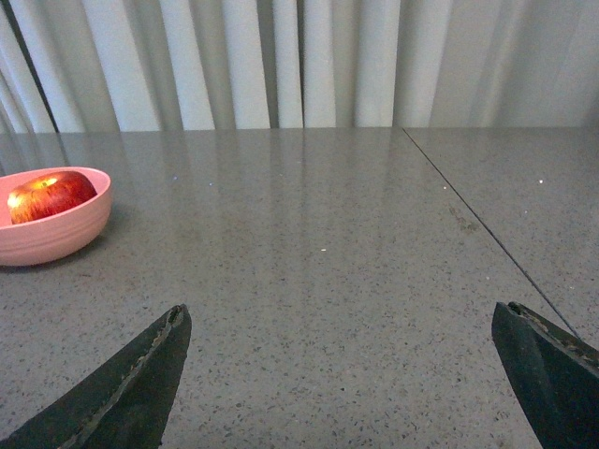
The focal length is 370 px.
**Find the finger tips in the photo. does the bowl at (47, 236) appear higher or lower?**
Higher.

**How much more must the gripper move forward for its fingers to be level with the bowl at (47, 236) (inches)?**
7.0 inches.

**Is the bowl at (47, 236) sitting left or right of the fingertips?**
Left.

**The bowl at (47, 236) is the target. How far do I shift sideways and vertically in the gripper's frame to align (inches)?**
Left by 8.4 inches, then down by 3.3 inches.

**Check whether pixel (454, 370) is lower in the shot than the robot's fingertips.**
Yes.

